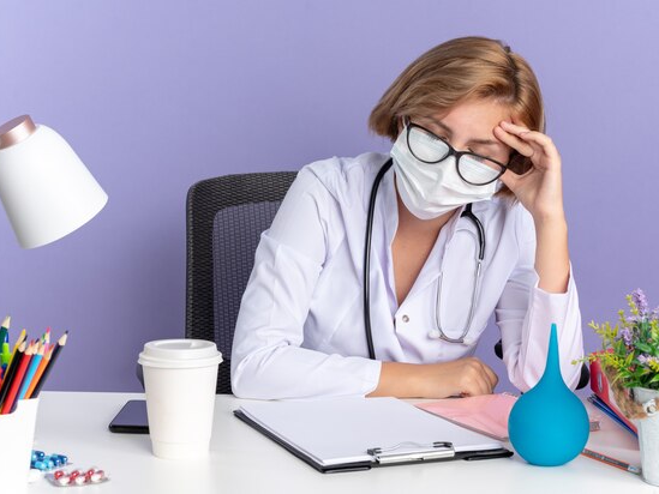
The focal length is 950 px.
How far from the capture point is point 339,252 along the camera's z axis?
1.75 meters

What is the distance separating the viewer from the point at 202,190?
76.9 inches

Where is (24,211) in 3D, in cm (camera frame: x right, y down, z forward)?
(-29, -3, 91)

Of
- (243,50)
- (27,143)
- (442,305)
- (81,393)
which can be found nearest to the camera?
(27,143)

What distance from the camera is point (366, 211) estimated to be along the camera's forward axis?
69.6 inches

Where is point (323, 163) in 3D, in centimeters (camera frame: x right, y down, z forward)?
(-1, -16, 181)

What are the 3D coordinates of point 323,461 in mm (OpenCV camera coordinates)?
(-7, 247, 1090)

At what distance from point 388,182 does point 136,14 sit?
0.98 m

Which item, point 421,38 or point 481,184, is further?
point 421,38

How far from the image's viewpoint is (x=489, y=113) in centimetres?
164

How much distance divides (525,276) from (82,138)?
1.23 m

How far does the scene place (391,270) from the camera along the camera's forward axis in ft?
5.74

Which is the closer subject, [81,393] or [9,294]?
[81,393]

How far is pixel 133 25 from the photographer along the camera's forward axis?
2414 mm

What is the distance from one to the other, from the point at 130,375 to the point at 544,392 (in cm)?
162

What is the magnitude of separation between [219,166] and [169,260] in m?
0.28

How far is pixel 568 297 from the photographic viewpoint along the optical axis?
1.54 m

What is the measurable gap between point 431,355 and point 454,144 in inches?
15.6

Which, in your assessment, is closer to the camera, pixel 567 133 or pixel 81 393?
pixel 81 393

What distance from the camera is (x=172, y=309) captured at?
2504mm

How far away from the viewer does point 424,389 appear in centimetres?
147

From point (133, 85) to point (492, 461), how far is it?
1608 millimetres

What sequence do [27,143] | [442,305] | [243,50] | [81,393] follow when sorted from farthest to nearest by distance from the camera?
[243,50]
[442,305]
[81,393]
[27,143]
